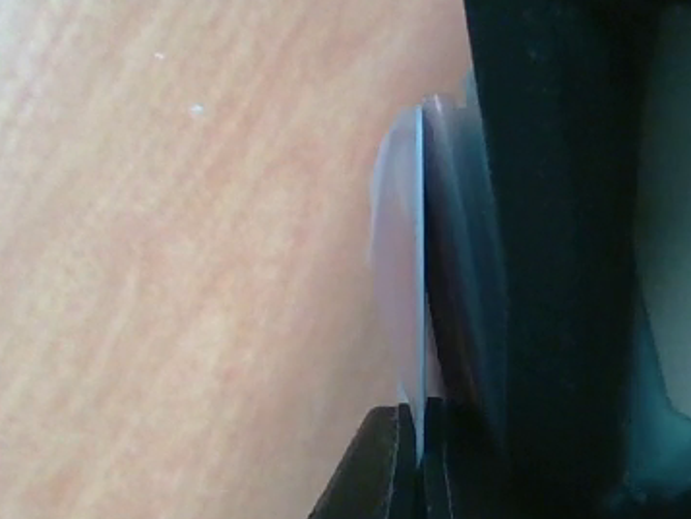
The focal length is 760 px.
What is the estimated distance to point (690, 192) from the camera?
0.067 meters

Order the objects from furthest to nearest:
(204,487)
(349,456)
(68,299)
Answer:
(204,487) → (68,299) → (349,456)

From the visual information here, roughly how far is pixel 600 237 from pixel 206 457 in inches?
11.16

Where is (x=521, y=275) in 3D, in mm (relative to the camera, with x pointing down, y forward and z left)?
(1, 70, -16)

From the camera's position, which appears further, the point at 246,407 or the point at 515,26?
the point at 246,407

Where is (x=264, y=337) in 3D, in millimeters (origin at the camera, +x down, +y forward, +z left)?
(32, 330, 34)

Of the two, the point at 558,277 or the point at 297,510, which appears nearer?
the point at 558,277

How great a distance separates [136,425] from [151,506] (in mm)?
34

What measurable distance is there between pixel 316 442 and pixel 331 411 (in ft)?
0.048

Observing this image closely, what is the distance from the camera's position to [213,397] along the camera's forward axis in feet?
1.064

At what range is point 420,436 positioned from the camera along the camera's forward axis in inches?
3.39

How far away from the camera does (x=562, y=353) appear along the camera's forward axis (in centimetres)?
6.9

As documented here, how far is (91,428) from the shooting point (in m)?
0.306

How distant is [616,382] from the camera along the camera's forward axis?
0.072 m

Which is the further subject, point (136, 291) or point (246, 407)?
point (246, 407)

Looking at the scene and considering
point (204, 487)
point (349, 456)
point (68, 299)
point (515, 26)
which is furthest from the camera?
point (204, 487)

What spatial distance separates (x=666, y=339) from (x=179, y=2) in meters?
0.270

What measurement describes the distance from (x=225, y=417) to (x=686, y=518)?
0.908 ft

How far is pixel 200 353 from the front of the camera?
1.049ft

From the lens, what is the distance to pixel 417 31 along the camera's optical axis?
34.3 centimetres

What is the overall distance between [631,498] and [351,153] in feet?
0.895

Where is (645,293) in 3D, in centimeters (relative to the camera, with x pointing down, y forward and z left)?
(0.3, 7.3, -3.0)

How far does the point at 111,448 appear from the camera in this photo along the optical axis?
310 millimetres
